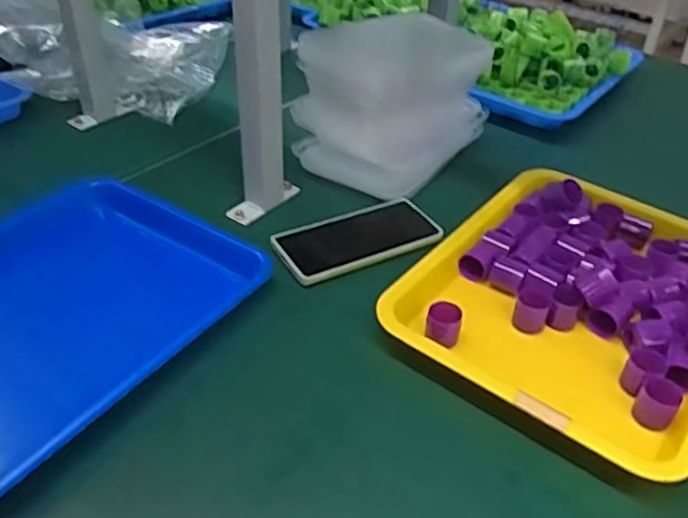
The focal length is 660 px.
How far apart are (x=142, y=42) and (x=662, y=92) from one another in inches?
28.85

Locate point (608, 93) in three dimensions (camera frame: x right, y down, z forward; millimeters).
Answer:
(359, -225, 880)

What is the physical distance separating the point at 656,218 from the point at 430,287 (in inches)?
10.18

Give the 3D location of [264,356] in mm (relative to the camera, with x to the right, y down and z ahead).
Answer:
(-64, 79, 535)

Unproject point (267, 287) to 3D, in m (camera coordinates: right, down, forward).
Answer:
(-0.067, 0.025, 0.584)

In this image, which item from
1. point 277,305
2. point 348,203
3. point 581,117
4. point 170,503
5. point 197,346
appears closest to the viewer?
point 170,503

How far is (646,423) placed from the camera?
1.618 ft

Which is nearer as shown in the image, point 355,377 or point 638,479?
point 638,479

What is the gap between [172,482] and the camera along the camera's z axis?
0.450 m

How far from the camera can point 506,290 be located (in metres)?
0.611

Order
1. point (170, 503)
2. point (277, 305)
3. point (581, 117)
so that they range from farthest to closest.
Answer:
point (581, 117) → point (277, 305) → point (170, 503)

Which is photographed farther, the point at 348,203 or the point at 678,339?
the point at 348,203

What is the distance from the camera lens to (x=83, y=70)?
771 mm

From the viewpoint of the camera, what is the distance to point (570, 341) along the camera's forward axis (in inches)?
22.23

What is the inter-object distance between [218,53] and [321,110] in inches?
11.92

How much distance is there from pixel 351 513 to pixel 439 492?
0.061m

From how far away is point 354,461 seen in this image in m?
0.481

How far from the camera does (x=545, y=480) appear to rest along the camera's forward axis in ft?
1.487

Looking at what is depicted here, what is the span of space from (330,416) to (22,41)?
0.605 meters

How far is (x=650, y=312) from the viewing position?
0.567 m

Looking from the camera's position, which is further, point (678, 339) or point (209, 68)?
point (209, 68)

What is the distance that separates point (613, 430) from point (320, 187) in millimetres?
390

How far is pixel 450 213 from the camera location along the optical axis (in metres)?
0.743
